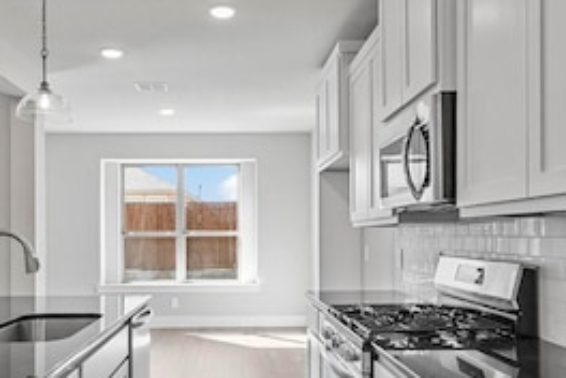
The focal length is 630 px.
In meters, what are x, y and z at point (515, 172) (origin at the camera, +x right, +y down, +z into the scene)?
(0.61, -0.04, 1.73)

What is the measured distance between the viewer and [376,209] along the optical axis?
3.30 m

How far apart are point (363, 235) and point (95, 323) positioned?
3.54 metres

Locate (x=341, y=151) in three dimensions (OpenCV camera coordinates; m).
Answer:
(0.37, -0.23, 4.19)

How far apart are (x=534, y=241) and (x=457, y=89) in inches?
24.5

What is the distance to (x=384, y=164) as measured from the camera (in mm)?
2946

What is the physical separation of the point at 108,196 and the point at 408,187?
6.26 metres

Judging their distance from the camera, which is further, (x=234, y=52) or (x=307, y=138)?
(x=307, y=138)

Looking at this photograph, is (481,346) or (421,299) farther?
(421,299)

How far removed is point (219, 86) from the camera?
5.84 m

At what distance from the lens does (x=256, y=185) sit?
8.20 m

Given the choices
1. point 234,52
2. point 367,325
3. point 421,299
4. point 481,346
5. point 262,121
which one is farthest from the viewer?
point 262,121

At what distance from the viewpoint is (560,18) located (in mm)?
1531

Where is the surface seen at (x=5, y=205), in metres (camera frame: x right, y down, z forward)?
(-2.25, 0.14, 4.93)

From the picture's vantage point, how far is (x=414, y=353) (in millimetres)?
1906

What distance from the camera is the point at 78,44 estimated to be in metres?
4.48

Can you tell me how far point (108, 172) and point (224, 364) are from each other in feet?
11.2

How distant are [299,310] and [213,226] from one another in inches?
62.2

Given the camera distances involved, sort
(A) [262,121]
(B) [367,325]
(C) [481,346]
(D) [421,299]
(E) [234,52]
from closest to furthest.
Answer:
1. (C) [481,346]
2. (B) [367,325]
3. (D) [421,299]
4. (E) [234,52]
5. (A) [262,121]

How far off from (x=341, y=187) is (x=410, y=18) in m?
3.45

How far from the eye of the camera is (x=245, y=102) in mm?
6462

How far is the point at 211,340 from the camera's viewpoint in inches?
279
